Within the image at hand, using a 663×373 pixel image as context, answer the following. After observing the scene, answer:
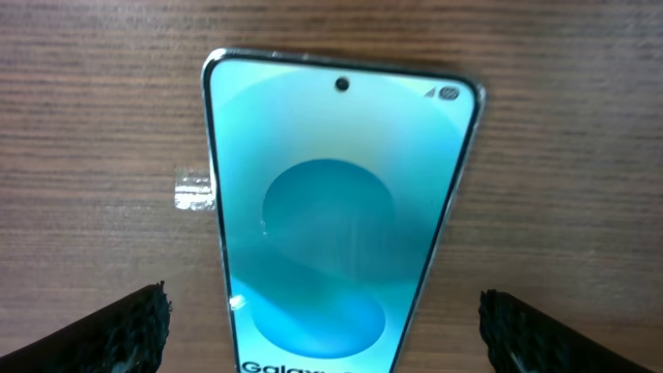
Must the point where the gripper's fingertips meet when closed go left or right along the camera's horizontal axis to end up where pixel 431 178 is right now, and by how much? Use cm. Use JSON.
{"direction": "right", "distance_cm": 2.9}

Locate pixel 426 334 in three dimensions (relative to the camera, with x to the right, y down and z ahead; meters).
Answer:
(0.041, 0.064, 0.147)

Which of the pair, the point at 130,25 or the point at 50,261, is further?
the point at 50,261

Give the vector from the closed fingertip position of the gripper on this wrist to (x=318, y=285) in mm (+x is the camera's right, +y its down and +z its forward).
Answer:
(-4, 2, 27)

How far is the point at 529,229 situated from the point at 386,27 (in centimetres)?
8.3

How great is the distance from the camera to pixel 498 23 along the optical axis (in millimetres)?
82

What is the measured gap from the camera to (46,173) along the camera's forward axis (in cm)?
10.9

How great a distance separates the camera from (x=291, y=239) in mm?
112

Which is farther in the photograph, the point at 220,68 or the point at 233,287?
the point at 233,287

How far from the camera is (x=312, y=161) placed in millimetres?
97

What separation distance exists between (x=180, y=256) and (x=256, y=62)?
0.265 ft

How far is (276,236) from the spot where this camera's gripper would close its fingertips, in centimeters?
3.0

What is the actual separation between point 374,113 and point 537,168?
0.056 metres

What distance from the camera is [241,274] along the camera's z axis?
0.122 meters

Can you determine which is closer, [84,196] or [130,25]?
[130,25]

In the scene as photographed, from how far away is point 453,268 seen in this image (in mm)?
126

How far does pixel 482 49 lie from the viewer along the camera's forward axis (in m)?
0.086

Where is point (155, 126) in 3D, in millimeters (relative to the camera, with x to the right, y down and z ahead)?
(-52, -18, 99)

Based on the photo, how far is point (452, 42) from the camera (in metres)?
0.085

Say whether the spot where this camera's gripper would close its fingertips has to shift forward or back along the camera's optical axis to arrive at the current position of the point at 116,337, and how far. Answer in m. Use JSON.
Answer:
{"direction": "back", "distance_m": 0.022}

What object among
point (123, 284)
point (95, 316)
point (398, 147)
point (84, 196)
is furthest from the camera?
point (123, 284)

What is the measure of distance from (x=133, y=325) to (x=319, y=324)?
7.3 cm

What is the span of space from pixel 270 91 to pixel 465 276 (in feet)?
0.321

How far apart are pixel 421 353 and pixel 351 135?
0.383ft

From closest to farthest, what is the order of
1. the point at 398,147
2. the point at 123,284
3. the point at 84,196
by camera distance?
the point at 398,147
the point at 84,196
the point at 123,284

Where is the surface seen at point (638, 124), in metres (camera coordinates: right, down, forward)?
(0.088, -0.018, 0.095)

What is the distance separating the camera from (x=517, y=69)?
0.288 feet
